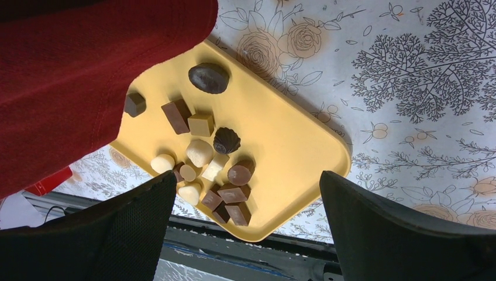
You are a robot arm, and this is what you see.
**What's the remaining forward stroke to the yellow tray at [295, 148]? In inches, please.**
2.9 inches

**is the gripper right of the red garment at [76, 52]
Yes or no?**
Yes

**By how much, and which way, is the yellow tray at [295, 148] off to the side of the gripper? In inches, please.**
Right: 1.8 inches

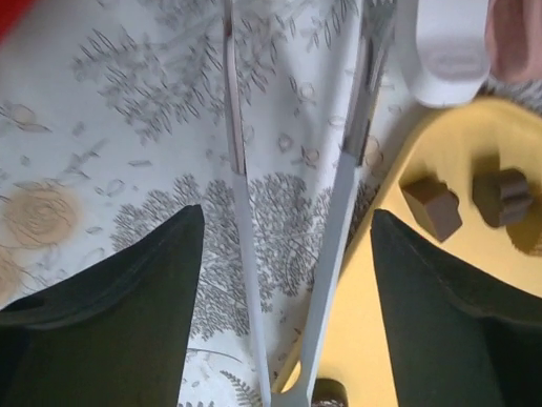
**What's the remaining forward stroke to the chocolate at [432, 201]? In inches, please.**
1.2 inches

**is the gripper right of the chocolate at [432, 201]
Yes or no?**
No

